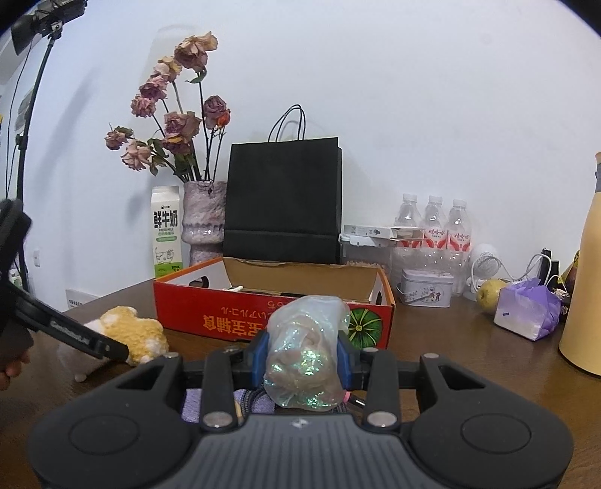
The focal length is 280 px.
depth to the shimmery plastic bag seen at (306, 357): 11.9 cm
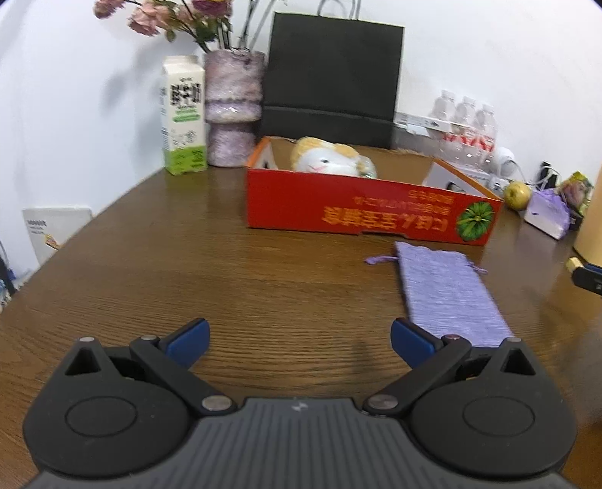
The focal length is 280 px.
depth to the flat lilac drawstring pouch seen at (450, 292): 23.6 cm
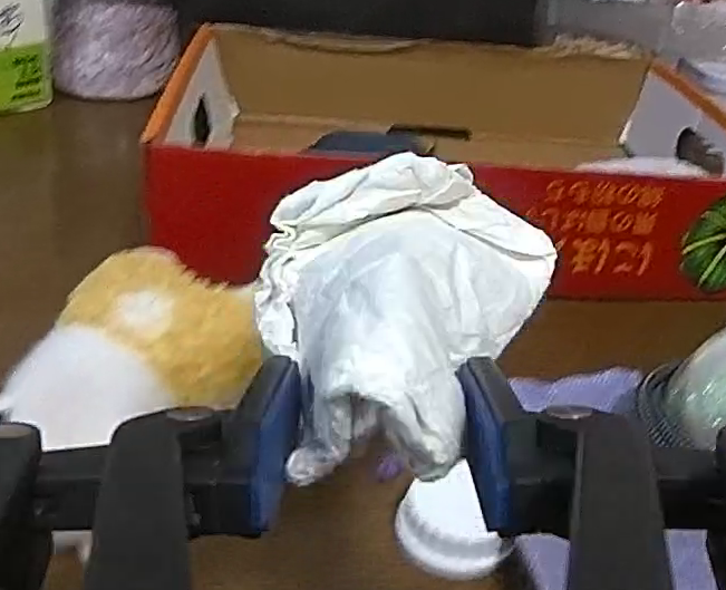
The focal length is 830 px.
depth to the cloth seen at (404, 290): 16.1 cm
